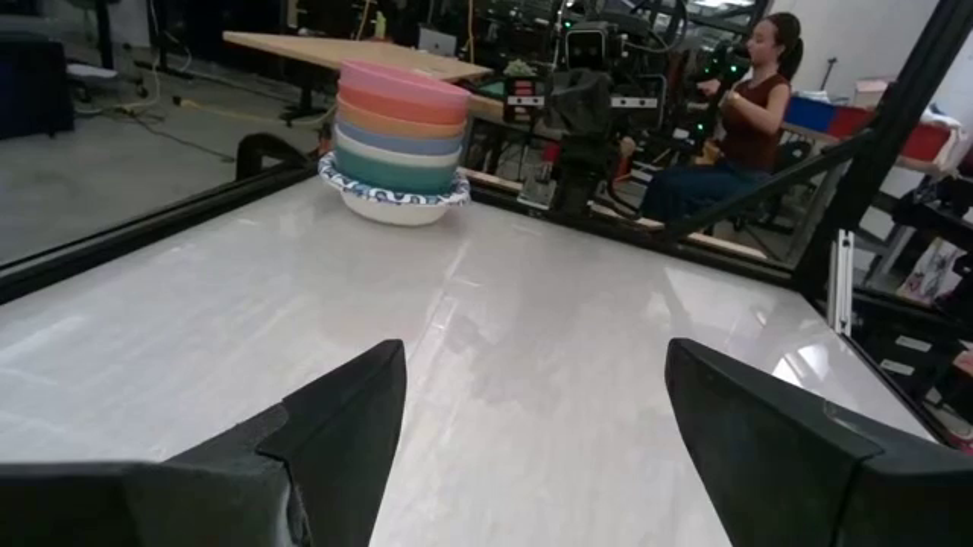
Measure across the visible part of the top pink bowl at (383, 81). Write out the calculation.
Actual size ≈ 14.0 cm
Opposite edges: (340, 72), (467, 97)
Size in the image = sqrt((467 - 340)^2 + (97 - 72)^2) = 129 px
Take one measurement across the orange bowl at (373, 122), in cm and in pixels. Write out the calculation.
Actual size ≈ 13.5 cm
Opposite edges: (338, 109), (458, 136)
Size in the image = sqrt((458 - 338)^2 + (136 - 109)^2) = 123 px
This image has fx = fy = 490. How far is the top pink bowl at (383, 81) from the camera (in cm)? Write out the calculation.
Distance from the camera = focal length * actual size / size in the image = 490 * 14.0 / 129 = 53.2 cm
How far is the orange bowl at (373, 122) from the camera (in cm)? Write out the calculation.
Distance from the camera = focal length * actual size / size in the image = 490 * 13.5 / 123 = 53.8 cm
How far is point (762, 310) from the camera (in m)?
0.656
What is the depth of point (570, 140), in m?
0.691
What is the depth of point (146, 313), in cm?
36.4
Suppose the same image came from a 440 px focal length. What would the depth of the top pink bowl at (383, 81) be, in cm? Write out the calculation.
Distance from the camera = focal length * actual size / size in the image = 440 * 14.0 / 129 = 47.8 cm
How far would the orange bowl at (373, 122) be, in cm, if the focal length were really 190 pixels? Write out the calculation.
Distance from the camera = focal length * actual size / size in the image = 190 * 13.5 / 123 = 20.9 cm
